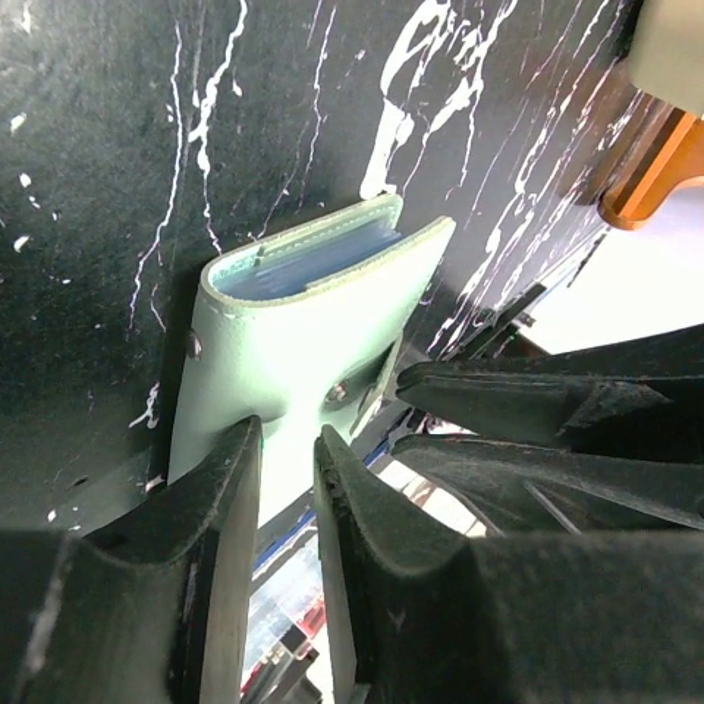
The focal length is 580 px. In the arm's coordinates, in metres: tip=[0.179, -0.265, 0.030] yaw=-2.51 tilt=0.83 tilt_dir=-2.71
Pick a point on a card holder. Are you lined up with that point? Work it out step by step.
Card holder: pixel (301, 330)
Where the gripper would land if lowered straight down: (276, 423)
Offset right in the image ≈ 0.007 m
Offset up in the image ≈ 0.035 m
Image right, in the arm's axes = (cos(yaw), sin(yaw)) = (cos(-2.51), sin(-2.51)) = (-0.807, -0.590)
Image up, in the arm's axes = (-sin(yaw), cos(yaw)) = (0.590, -0.807)
Move = offset right × image right + offset up × image up = 0.007 × (-0.807, -0.590) + 0.035 × (0.590, -0.807) = (0.015, -0.032) m
New position = tip + move = (0.179, -0.265) + (0.015, -0.032) = (0.194, -0.297) m
Length of the move = √(0.015² + (-0.032)²) = 0.035 m
Lined up (within 0.02 m)? 0.035 ≥ 0.02, so no
